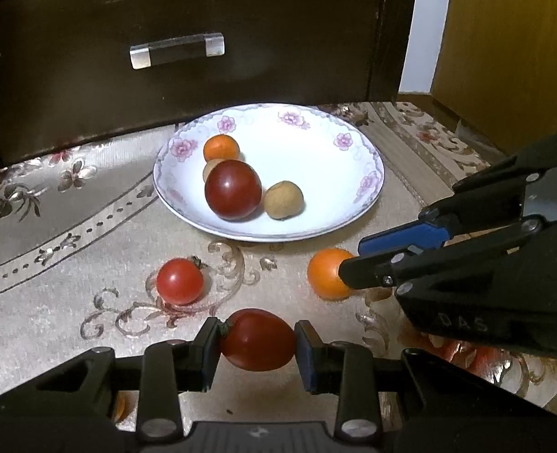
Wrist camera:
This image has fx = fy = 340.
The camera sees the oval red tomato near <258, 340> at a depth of 130 millimetres.
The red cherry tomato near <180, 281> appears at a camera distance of 191 millimetres.
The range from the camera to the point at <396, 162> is 316 millimetres.
